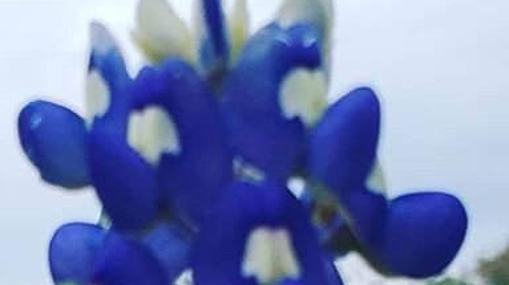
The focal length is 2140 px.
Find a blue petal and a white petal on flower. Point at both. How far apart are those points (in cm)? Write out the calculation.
Blue petal: pixel (192, 134), depth ~ 22.7 cm
White petal on flower: pixel (308, 5), depth ~ 24.2 cm
Difference across the image ~ 2.1 cm
Depth difference = 24.2 - 22.7 = 1.5 cm
Total distance = sqrt(difference across the image**2 + depth difference**2) = sqrt(2.1**2 + 1.5**2) = 2.6 cm
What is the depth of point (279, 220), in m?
0.222
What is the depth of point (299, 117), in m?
0.233
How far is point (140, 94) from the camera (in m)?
0.233
